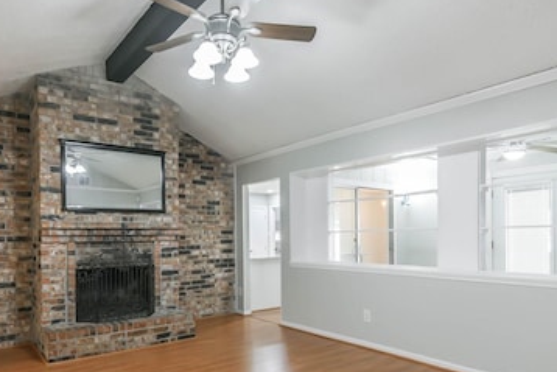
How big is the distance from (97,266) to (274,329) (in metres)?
2.30

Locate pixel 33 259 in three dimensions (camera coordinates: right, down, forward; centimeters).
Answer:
(-276, 83, 449)

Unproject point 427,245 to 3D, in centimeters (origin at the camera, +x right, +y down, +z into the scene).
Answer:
(257, 107, 743)

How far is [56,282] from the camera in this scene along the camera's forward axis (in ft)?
13.7

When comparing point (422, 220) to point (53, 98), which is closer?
point (53, 98)

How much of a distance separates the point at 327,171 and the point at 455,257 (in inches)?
74.6

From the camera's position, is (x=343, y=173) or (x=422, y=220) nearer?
(x=343, y=173)

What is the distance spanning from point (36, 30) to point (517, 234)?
655 centimetres

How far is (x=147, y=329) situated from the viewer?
4.38 m

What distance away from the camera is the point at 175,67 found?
4.53m

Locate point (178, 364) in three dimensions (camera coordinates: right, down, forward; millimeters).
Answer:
(-944, 1685, 3724)

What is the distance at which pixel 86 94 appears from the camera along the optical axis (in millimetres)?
4618

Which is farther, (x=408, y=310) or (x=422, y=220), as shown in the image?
(x=422, y=220)

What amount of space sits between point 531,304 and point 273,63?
293cm

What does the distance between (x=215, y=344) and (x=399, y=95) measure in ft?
10.2

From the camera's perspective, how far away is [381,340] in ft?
13.8

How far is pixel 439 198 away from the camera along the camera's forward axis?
13.3ft

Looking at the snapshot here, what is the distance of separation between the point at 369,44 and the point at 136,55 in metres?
2.13

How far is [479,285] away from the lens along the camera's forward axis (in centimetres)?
357

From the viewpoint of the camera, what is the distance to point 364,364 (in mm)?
3766

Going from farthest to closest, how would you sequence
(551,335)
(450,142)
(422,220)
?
(422,220) → (450,142) → (551,335)

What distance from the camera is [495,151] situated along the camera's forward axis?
14.6 feet

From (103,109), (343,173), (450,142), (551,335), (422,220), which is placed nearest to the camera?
(551,335)
